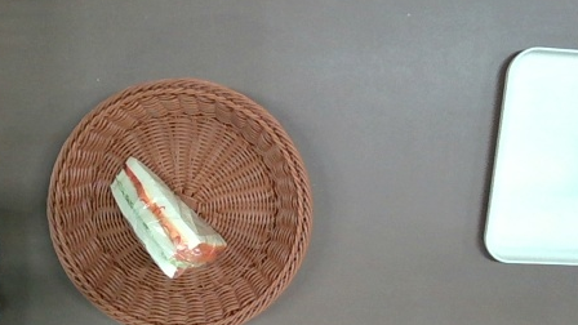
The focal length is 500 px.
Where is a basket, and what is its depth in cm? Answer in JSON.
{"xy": [221, 152], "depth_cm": 58.7}
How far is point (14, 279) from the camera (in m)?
0.613
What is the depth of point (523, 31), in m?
0.592
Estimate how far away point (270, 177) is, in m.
0.585
